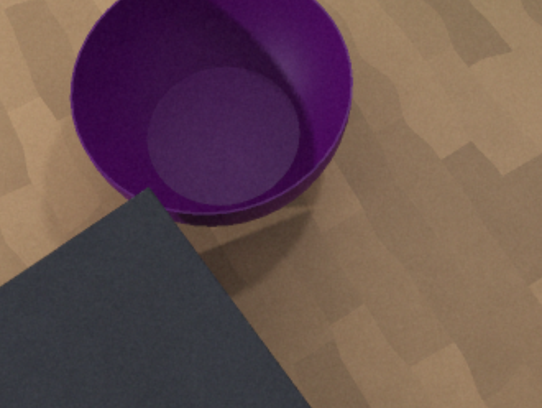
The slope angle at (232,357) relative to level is 0°.
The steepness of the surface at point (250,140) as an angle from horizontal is 0°.
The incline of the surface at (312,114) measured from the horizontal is 49°.
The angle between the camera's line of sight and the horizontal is 69°.
